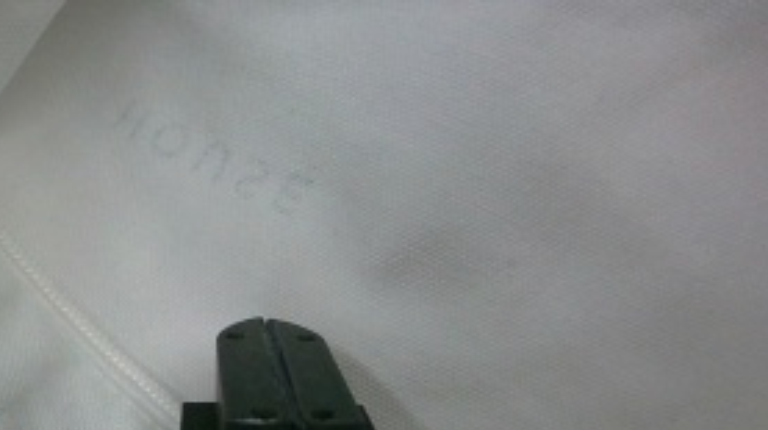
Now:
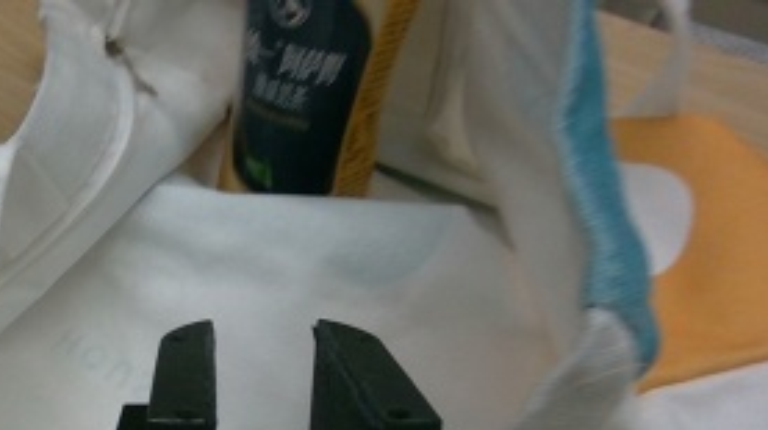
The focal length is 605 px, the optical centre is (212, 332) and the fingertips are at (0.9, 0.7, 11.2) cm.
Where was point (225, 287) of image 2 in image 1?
[378, 15]
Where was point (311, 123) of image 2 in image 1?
out of view
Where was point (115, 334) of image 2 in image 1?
[199, 104]
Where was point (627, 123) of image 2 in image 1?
out of view
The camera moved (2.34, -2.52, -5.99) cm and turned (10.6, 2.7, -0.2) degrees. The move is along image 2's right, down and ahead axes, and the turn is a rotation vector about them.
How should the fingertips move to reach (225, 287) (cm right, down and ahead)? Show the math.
In image 1: (378, 15)
Lens distortion: small
Without the rotation = (378, 15) rotated by (-10.6, -2.7, 0.2) degrees = (338, 150)
Disparity in y = 150 − 287 = -137 px
Pixels from centre = 150 − 332 = -182 px
Depth = (focal length × move down − pixels from centre × move ahead) / disparity = (605 × (-2.52) − (-182) × (-5.99)) / (-137) = (-1524.6 − 1090.18) / (-137) = -2614.78 / (-137) = 19.1 cm
Right of the camera = (x − centre x) × depth / focal length = (225 − 212) × 19.1 / 605 = 0.4 cm
Down from the camera = (y − centre y) × depth / focal length = (287 − 332) × 19.1 / 605 = -1.4 cm
Offset = (right, down, depth) − fingertips = (0.4, -1.4, 19.1) − (0.9, 0.7, 11.2) = (-0.5, -2.1, 7.9) cm
Between the fingers? no
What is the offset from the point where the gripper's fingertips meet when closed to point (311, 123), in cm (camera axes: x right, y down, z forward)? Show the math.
In image 1: out of view, so can't triangulate
Depth ≈ 19.5 cm
Right of the camera = (x − centre x) × depth / focal length = (311 − 212) × 19.5 / 605 = 3.2 cm
Down from the camera = (y − centre y) × depth / focal length = (123 − 332) × 19.5 / 605 = -6.7 cm
Offset = (right, down, depth) − fingertips = (3.2, -6.7, 19.5) − (0.9, 0.7, 11.2) = (2.3, -7.4, 8.3) cm
Between the fingers? no
